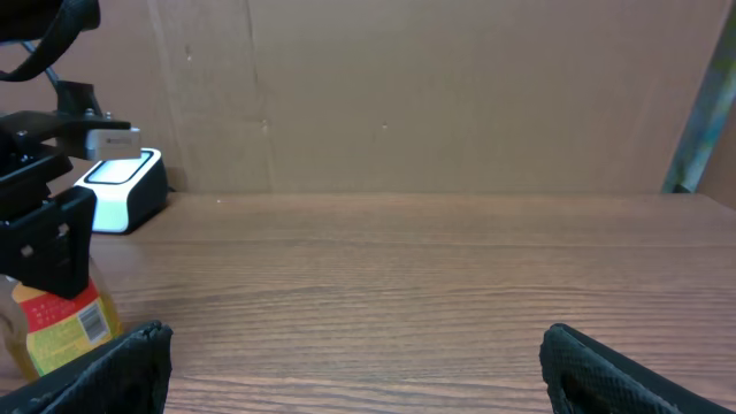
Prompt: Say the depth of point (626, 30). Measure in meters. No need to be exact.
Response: ~0.52m

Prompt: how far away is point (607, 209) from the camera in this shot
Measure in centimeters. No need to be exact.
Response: ~57cm

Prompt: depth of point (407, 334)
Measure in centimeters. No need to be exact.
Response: ~34cm

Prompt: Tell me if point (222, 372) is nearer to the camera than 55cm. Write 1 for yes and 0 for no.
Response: 1

